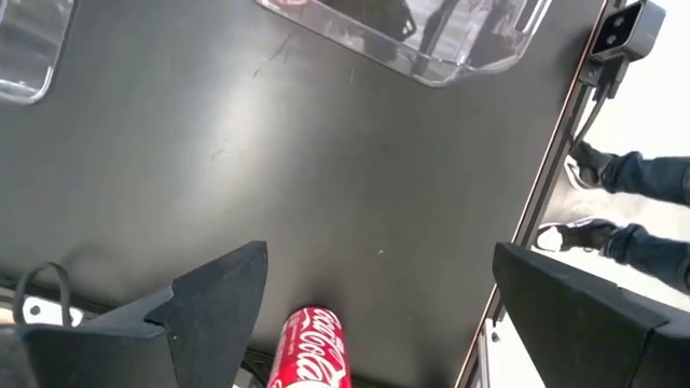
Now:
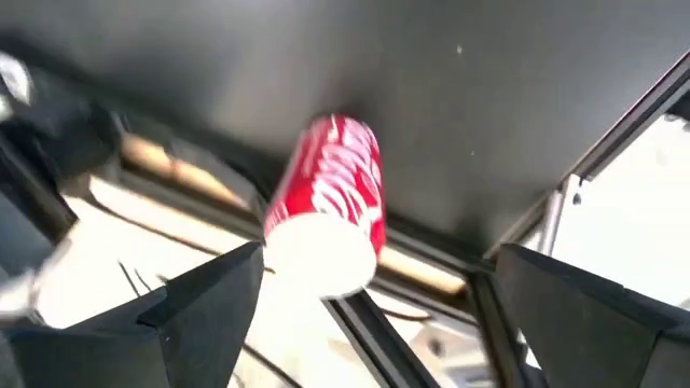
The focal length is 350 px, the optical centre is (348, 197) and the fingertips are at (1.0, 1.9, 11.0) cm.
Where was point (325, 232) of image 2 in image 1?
out of view
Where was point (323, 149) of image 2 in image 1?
[301, 335]
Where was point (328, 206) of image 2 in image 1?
[309, 374]
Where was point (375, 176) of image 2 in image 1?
[339, 347]
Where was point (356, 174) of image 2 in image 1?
[325, 349]
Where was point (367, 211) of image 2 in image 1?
[335, 374]
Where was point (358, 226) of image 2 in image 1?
[330, 385]
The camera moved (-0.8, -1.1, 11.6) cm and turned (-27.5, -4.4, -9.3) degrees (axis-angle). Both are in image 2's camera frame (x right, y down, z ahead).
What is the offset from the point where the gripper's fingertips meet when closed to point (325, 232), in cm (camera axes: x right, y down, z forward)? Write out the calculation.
Match in image 1: out of view, so can't triangulate
Depth ≈ 17.0 cm
Right of the camera = (x − centre x) × depth ÷ focal length = (325 − 348) × 17.0 ÷ 350 = -1.1 cm
Down from the camera = (y − centre y) × depth ÷ focal length = (232 − 197) × 17.0 ÷ 350 = 1.7 cm
From the fingertips = (right, down, depth) − fingertips = (-1.1, 1.7, 17.0) − (1.0, 1.9, 11.0) = (-2.1, -0.2, 6.0) cm
Would the fingertips close on that exact spot? no
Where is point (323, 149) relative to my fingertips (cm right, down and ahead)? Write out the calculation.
Match in image 1: (301, 335)
Lens distortion: small
Without the rotation = (301, 335) rotated by (27.5, 4.4, 9.3) degrees = (324, 154)
Shift in y = 154 − 149 = 5 px, too small to triangulate
Depth ≈ 21.3 cm
Right of the camera = (x − centre x) × depth ÷ focal length = (323 − 348) × 21.3 ÷ 350 = -1.5 cm
Down from the camera = (y − centre y) × depth ÷ focal length = (149 − 197) × 21.3 ÷ 350 = -2.9 cm
From the fingertips = (right, down, depth) − fingertips = (-1.5, -2.9, 21.3) − (1.0, 1.9, 11.0) = (-2.5, -4.8, 10.3) cm
Would the fingertips close on that exact spot? no
